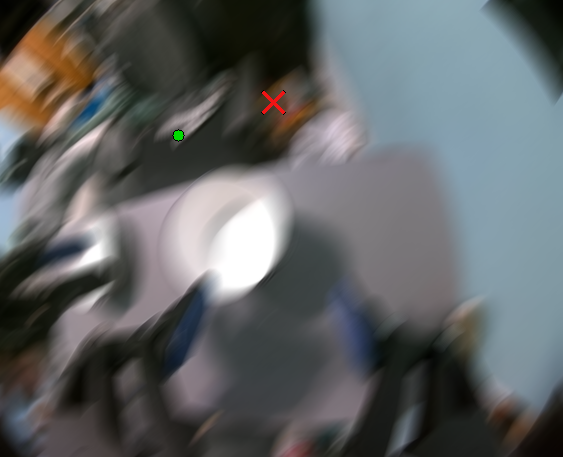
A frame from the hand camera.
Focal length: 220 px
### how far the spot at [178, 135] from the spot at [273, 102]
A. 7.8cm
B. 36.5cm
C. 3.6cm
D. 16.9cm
B

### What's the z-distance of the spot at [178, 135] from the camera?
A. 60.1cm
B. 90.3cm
A

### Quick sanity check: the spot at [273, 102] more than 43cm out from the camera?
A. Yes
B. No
A

